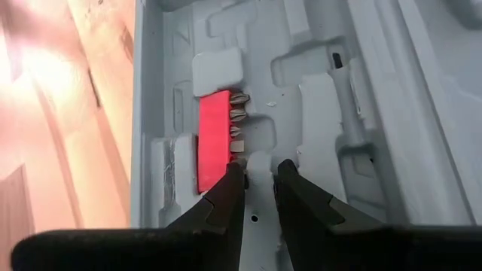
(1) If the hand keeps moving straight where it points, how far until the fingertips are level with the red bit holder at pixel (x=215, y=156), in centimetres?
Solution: Something like 1.0 centimetres.
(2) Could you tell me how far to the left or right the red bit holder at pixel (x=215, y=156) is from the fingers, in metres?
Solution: I'd say 0.022 metres left.
